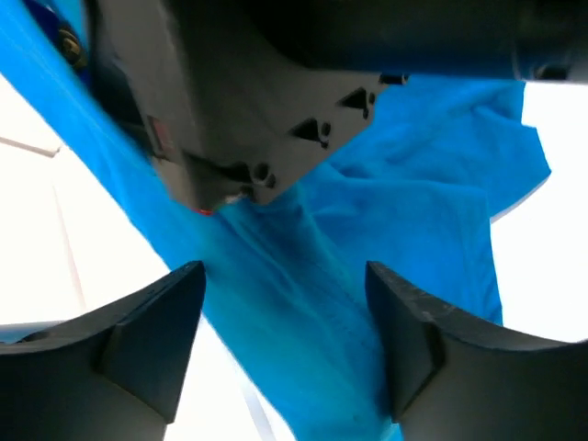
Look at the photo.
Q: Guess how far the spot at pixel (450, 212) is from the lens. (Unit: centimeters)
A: 22.2 cm.
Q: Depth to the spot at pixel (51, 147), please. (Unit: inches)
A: 21.3 in.
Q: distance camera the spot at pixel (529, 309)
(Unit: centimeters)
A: 24.0 cm.
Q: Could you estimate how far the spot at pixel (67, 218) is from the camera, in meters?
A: 0.496 m.
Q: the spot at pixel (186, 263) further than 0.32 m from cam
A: No.
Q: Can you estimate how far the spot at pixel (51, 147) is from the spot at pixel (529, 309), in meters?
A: 0.633 m.
